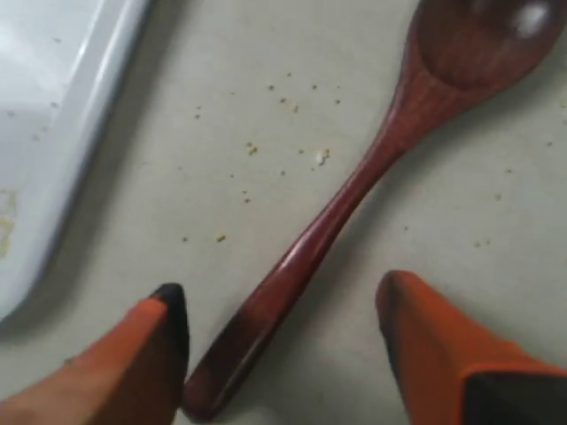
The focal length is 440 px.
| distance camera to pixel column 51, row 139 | 15.2 centimeters. |
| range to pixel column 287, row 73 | 14.9 centimeters. |
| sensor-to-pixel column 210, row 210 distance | 14.8 centimeters. |
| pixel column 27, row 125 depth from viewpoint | 15.4 centimeters. |
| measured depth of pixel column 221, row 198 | 14.8 centimeters. |
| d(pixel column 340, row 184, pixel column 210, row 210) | 4.5 centimeters. |
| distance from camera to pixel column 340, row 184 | 14.5 centimeters. |
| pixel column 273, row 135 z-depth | 14.8 centimeters. |
